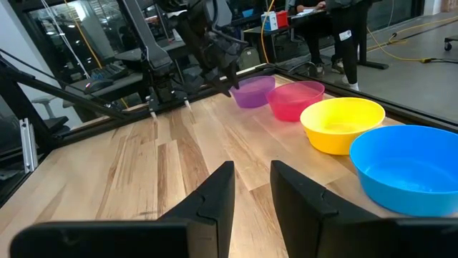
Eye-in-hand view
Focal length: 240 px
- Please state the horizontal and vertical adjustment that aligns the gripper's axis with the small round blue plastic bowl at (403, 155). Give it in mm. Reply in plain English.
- The alignment correction needed for the small round blue plastic bowl at (403, 155) in the end effector's frame is 211 millimetres right and 81 millimetres down.
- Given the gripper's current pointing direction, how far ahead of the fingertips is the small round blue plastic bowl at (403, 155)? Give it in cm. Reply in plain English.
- Along the tool axis, the small round blue plastic bowl at (403, 155) sits beyond the tool tip by 17.8 centimetres.
